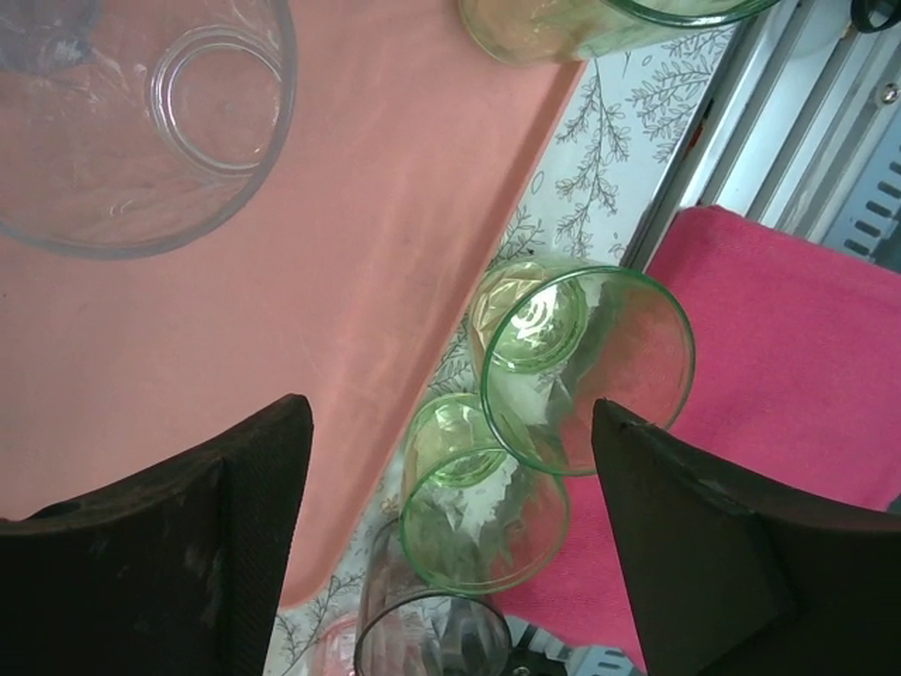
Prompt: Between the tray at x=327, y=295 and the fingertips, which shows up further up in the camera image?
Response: In the camera image, the tray at x=327, y=295 appears further up.

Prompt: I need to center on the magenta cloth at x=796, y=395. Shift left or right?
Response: It's right for the magenta cloth at x=796, y=395.

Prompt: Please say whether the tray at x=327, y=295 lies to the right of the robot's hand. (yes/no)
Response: No

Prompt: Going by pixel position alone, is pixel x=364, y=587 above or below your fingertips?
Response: Pixel x=364, y=587 appears below the fingertips in the 2D image.

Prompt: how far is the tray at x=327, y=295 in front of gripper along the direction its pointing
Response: Roughly 10.6 centimetres ahead of the tips.

